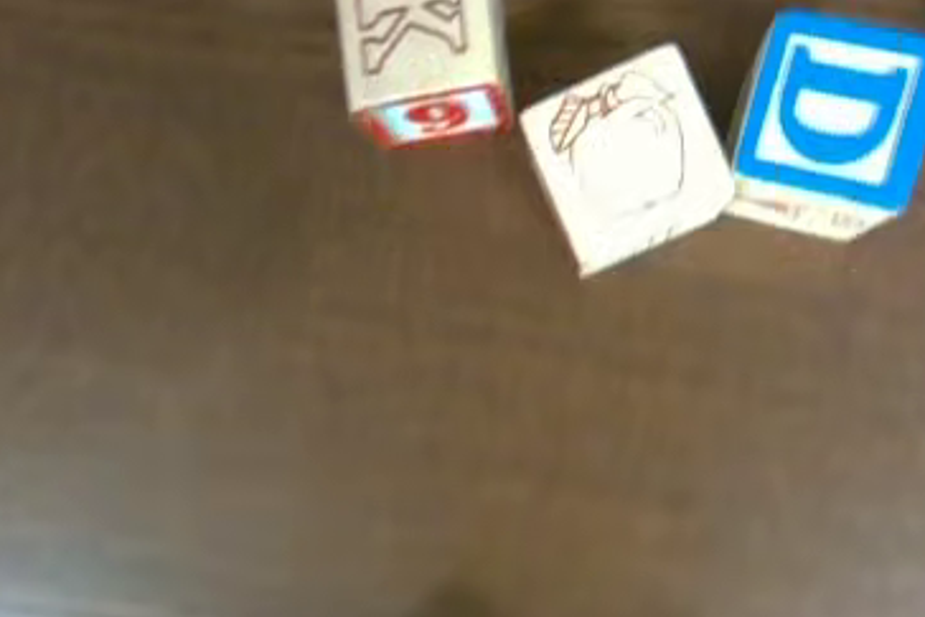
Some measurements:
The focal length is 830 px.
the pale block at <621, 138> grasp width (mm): 31
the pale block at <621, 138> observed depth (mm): 149
